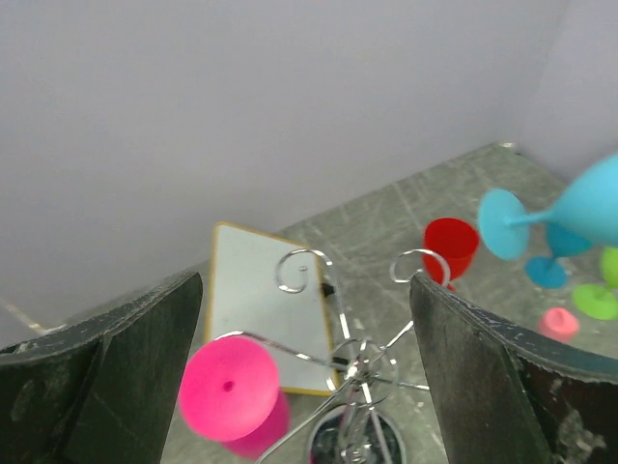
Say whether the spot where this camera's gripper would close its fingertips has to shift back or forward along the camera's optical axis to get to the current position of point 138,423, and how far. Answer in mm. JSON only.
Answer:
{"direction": "back", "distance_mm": 52}

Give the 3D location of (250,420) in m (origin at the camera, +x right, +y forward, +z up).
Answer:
(-0.041, 0.269, -0.132)

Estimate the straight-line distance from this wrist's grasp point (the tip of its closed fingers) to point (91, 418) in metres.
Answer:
0.088

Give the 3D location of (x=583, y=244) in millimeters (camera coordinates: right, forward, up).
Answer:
(437, 593, -15)

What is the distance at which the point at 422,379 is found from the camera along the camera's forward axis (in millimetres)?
605

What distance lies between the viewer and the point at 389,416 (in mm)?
573

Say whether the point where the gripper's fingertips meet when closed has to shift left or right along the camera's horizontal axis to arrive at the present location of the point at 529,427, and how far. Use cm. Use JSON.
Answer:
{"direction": "right", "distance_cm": 3.9}

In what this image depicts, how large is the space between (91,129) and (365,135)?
1.621 feet

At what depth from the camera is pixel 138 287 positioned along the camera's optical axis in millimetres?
771

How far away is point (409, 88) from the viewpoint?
74.4 centimetres

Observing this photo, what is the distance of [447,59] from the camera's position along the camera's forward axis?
733mm

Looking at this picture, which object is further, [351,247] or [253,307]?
[351,247]

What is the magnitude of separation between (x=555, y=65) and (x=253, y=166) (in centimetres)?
71.2

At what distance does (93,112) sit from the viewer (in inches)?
20.47

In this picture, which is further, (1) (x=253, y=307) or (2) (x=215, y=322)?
(1) (x=253, y=307)

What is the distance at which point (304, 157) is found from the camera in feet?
2.440

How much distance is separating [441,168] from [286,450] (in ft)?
2.362

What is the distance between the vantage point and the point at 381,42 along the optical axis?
646 mm

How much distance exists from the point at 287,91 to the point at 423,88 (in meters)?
0.300

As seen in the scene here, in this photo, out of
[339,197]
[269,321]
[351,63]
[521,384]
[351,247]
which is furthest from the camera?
[339,197]

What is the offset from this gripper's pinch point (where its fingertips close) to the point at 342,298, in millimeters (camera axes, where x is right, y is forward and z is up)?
(64, 570, -102)

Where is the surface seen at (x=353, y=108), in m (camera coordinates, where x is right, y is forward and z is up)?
(0.087, 0.716, 0.238)

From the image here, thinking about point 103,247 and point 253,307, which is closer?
point 253,307

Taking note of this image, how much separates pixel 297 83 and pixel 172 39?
0.207 meters

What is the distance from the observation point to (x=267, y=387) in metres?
0.282

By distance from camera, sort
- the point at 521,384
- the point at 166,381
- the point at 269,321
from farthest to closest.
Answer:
1. the point at 269,321
2. the point at 166,381
3. the point at 521,384

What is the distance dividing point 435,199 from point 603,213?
59.9cm
